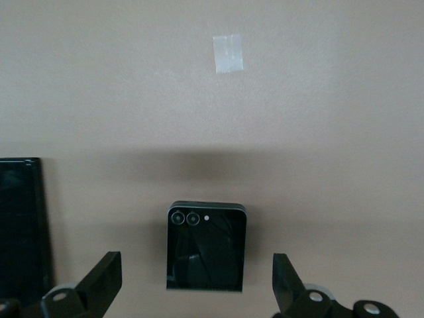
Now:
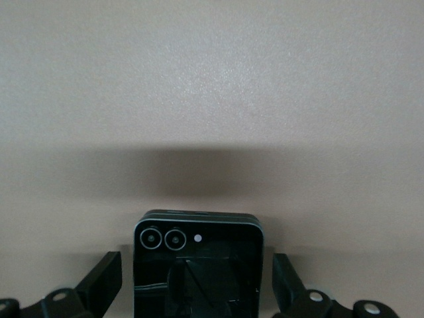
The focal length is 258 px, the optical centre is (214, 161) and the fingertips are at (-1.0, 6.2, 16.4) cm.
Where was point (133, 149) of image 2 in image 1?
[163, 153]
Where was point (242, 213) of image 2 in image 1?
[235, 203]
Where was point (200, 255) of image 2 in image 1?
[208, 228]
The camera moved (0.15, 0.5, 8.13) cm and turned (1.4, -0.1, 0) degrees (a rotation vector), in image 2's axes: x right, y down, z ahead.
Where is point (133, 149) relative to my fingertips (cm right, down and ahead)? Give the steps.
Same point in image 1: (163, 153)
Lens distortion: small
Corrected for the turn = (163, 153) rotated by (-1.4, 0.1, 0) degrees = (163, 159)
Shift in x = 163 - 133 = 30 px
Pixels from centre = 163 - 214 = -51 px
Depth = (focal length * move right - pixels from centre * move ahead) / shift = (258 * 0.15 - (-51) * 8.13) / 30 = (38.7 - (-414.63)) / 30 = 453.33 / 30 = 15.1 cm
Right of the camera = (x - centre x) * depth / focal length = (133 - 214) * 15.1 / 258 = -4.7 cm
Down from the camera = (y - centre y) * depth / focal length = (149 - 161) * 15.1 / 258 = -0.7 cm
From the fingertips = (right, down, depth) - fingertips = (-4.7, -0.7, 15.1) - (-1.0, 6.2, 16.4) = (-3.7, -6.9, -1.3) cm
Between the fingers? no
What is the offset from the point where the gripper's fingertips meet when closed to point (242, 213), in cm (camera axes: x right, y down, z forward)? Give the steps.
Same point in image 1: (235, 203)
Lens distortion: small
Corrected for the turn = (235, 203) rotated by (-1.4, 0.1, 0) degrees = (236, 210)
Shift in x = 236 - 242 = -6 px, too small to triangulate
Depth by eye ~ 15.0 cm
Right of the camera = (x - centre x) * depth / focal length = (242 - 214) * 15.0 / 258 = 1.6 cm
Down from the camera = (y - centre y) * depth / focal length = (213 - 161) * 15.0 / 258 = 3.0 cm
From the fingertips = (right, down, depth) - fingertips = (1.6, 3.0, 15.0) - (-1.0, 6.2, 16.4) = (2.6, -3.2, -1.4) cm
Between the fingers? no
